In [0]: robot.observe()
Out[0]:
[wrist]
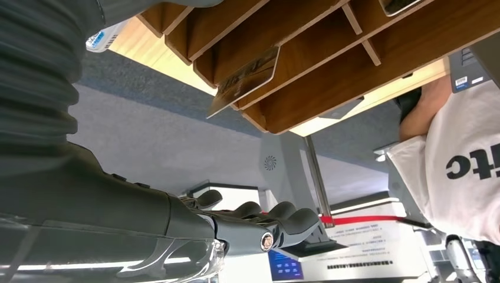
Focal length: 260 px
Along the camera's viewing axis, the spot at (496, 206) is 67 centimetres out.
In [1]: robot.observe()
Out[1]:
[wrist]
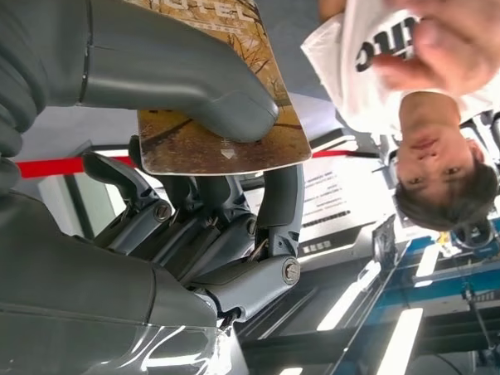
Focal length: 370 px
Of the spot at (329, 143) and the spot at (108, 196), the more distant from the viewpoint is the spot at (329, 143).
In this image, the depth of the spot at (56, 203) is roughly 403 centimetres.
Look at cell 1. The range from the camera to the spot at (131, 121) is 335 centimetres.
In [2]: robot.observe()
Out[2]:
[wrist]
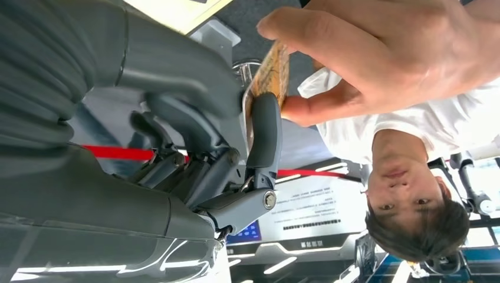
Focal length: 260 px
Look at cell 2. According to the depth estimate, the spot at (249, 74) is 219 centimetres from the camera.
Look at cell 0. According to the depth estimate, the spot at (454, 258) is 149 centimetres from the camera.
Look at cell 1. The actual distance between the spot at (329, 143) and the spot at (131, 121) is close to 521 centimetres.
